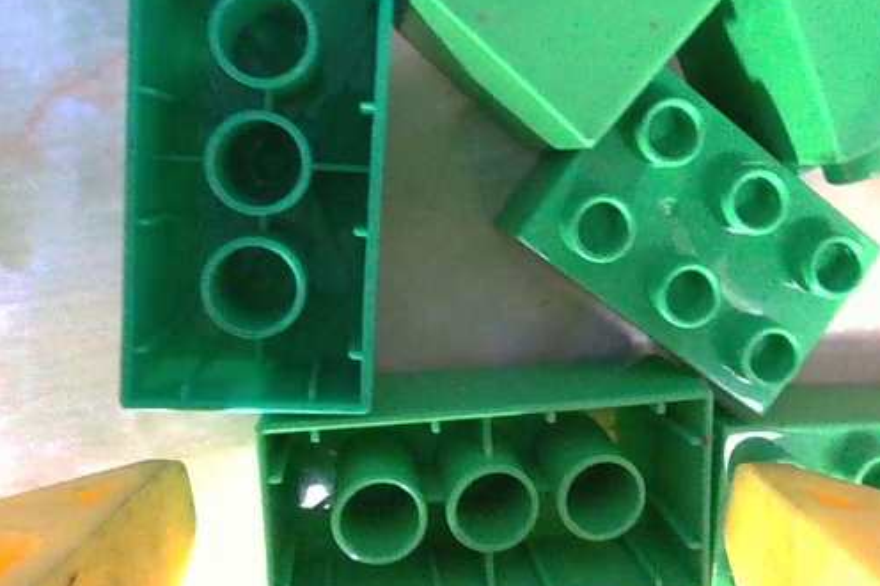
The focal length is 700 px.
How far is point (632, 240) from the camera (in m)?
0.093
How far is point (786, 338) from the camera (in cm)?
9.9
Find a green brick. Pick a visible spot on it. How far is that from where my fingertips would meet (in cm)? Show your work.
Where the fingertips would meet: pixel (458, 453), depth ~ 9.5 cm
Green brick: pixel (515, 489), depth ~ 10.4 cm
Forward = object depth - fingertip depth = 10.4 - 9.5 = 0.9 cm
Right of the fingertips ~ 0.9 cm
Down from the fingertips ~ 0.8 cm
Total distance = sqrt(forward**2 + right**2 + down**2) = sqrt(0.9**2 + 0.9**2 + 0.8**2) = 1.5 cm
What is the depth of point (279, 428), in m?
0.097
